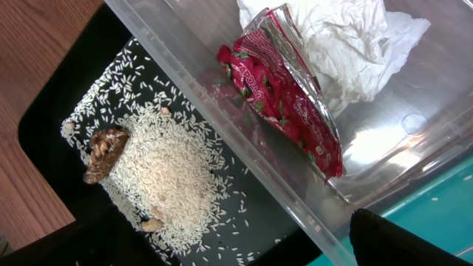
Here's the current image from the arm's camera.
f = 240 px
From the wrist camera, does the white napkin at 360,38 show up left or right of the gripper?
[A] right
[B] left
A
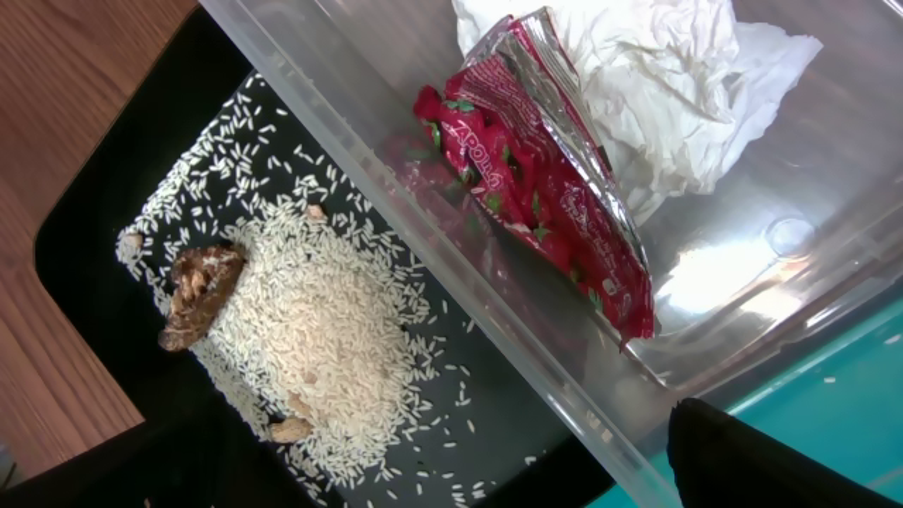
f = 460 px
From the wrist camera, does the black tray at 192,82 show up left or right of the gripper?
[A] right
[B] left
B
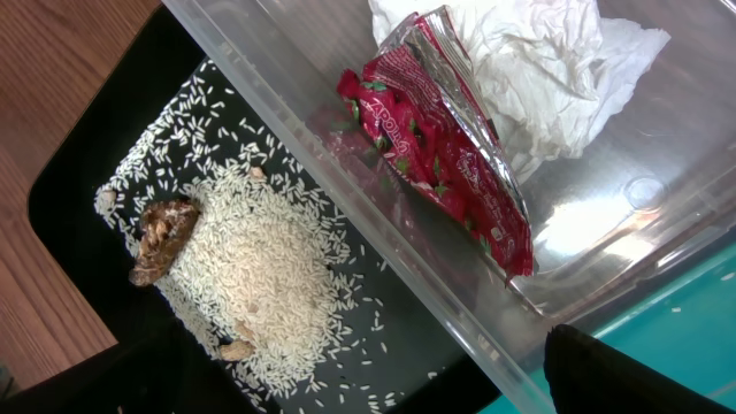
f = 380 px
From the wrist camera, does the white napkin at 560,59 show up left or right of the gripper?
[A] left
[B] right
B
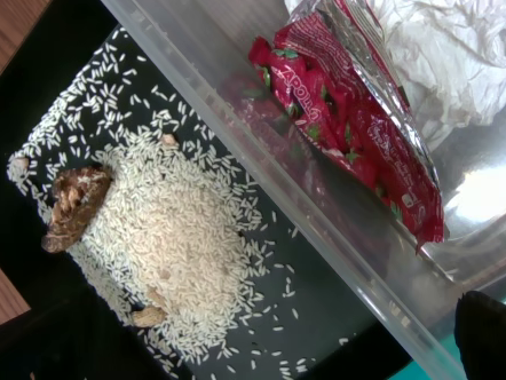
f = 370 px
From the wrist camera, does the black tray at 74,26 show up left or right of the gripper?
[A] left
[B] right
A
